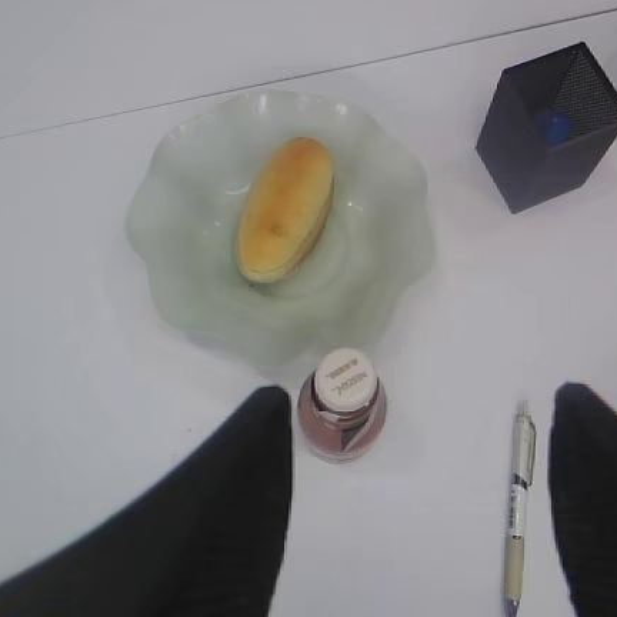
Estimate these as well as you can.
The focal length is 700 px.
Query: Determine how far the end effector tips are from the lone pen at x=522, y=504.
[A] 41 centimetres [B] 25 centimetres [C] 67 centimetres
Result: [A]
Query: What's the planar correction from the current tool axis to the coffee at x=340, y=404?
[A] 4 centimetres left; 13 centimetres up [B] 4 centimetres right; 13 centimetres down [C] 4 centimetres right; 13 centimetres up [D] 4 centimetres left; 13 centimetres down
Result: [D]
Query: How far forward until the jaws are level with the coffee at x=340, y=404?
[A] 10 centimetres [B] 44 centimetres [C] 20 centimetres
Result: [C]
